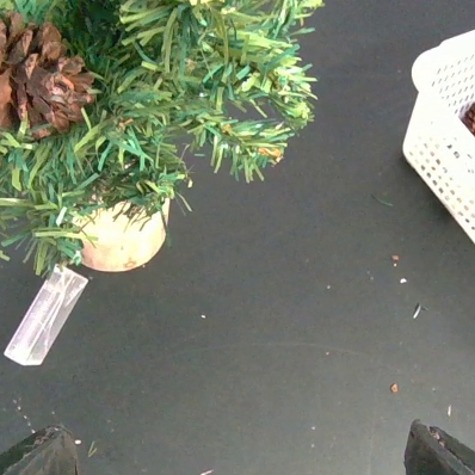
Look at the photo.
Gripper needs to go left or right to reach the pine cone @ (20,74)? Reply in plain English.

Relative to the gripper, the pine cone @ (20,74) is on the left.

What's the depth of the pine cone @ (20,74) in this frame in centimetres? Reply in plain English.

The pine cone @ (20,74) appears at a camera distance of 16 cm.

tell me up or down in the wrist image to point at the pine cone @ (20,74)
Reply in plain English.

Going by the hand-eye camera, the hand must shift toward the pine cone @ (20,74) up.

